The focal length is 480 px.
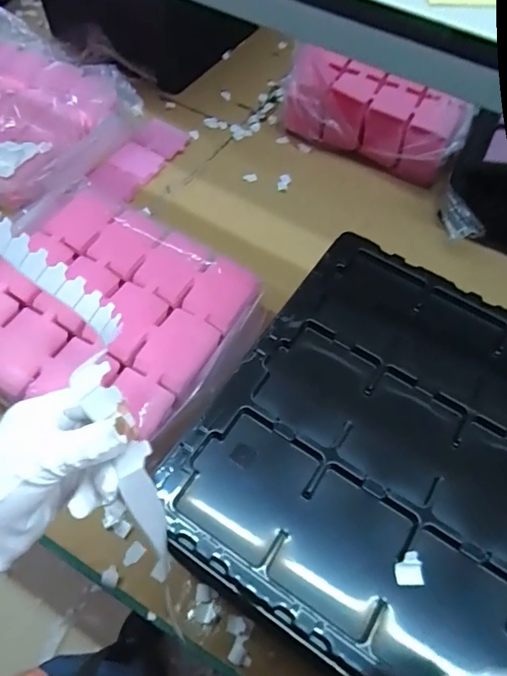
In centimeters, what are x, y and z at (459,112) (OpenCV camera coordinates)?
(39.8, -43.5, 93.2)

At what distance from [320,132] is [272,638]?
0.90 m

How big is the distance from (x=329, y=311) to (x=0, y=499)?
1.172 feet

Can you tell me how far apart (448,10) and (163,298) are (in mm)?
444

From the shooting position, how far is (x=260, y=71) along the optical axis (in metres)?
1.13

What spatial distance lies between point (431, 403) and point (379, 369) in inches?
2.05

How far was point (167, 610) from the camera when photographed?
56.7 centimetres

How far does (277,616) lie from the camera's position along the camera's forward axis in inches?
12.89

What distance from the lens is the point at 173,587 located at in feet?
1.91

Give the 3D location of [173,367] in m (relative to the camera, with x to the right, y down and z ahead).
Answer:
(-0.099, 0.036, 0.599)

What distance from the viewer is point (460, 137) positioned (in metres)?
0.92

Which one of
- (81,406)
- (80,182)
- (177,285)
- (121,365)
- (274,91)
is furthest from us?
(274,91)

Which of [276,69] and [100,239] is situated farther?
[276,69]

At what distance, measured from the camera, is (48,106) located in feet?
3.15

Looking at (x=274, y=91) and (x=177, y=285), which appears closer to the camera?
(x=177, y=285)

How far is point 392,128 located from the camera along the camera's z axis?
951mm

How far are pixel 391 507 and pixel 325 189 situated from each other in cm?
70.3

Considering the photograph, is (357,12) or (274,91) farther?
(274,91)

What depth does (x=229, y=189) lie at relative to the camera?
0.95m

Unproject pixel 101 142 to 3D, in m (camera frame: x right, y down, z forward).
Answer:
(-0.290, -0.373, 0.921)

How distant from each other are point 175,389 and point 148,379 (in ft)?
0.12

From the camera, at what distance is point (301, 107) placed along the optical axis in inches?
38.69

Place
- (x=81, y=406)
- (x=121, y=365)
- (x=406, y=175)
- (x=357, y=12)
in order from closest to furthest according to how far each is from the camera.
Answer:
(x=81, y=406) → (x=357, y=12) → (x=121, y=365) → (x=406, y=175)
